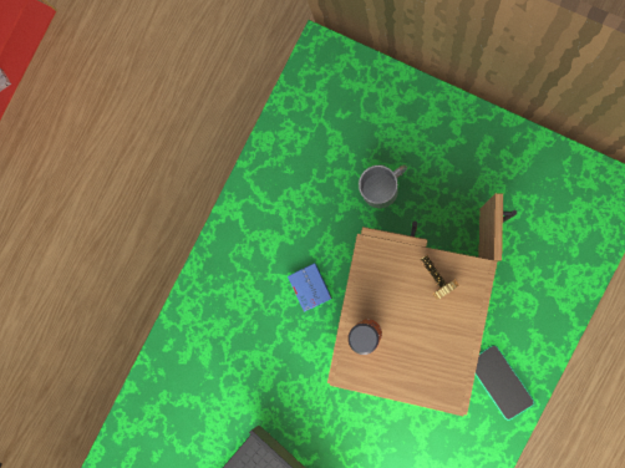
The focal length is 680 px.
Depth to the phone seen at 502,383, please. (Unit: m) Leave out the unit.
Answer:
1.50
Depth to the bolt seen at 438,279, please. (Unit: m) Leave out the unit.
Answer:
1.23
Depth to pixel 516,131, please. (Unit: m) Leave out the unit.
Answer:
1.54
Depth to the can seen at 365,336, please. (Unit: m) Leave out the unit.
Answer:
1.14
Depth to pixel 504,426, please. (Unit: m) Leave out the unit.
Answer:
1.50
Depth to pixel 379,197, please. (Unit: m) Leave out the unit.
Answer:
1.57
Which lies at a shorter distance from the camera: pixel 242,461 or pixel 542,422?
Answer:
pixel 242,461
